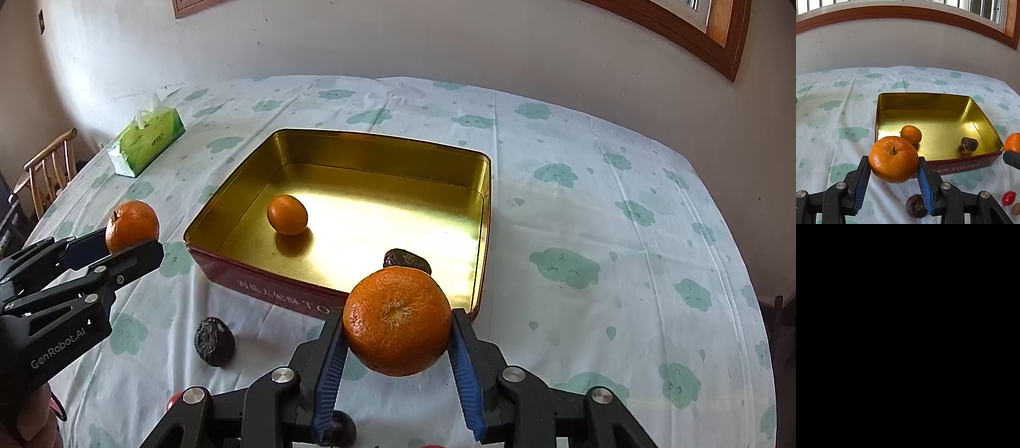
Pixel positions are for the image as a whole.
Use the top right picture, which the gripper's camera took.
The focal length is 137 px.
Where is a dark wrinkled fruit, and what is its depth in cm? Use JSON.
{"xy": [969, 144], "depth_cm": 23.2}
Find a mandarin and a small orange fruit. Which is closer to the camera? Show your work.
Mandarin: pixel (893, 159), depth ~ 10.0 cm
Small orange fruit: pixel (911, 134), depth ~ 24.1 cm
Compare the depths: 10.0 < 24.1
Answer: mandarin
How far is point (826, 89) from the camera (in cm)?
41.4
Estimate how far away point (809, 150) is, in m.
0.238
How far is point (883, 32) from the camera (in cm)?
54.1
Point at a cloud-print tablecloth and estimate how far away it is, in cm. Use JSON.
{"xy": [821, 134], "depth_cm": 27.2}
